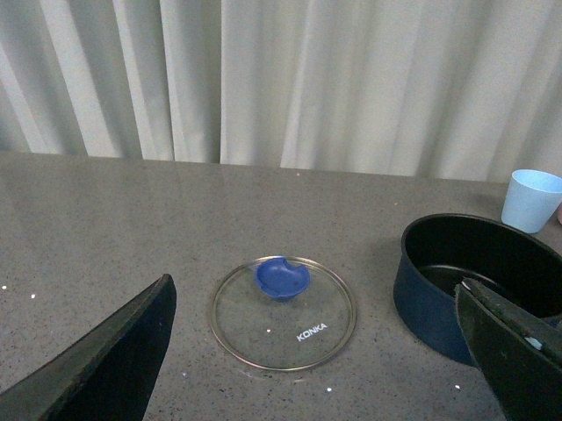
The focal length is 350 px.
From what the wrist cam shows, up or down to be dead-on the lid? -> down
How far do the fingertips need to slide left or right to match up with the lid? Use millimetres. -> 4 left
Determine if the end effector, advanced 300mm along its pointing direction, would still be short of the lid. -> no
